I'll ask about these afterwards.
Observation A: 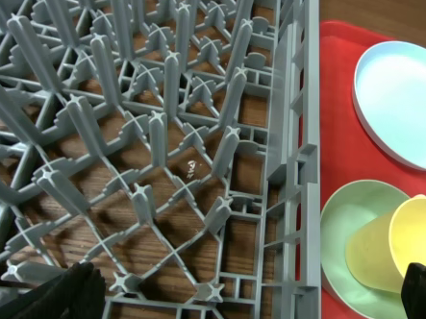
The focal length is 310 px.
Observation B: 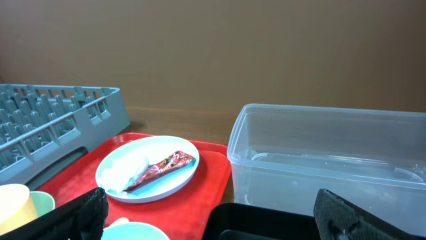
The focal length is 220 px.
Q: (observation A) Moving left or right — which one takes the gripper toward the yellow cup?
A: right
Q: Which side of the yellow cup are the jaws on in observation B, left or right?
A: right
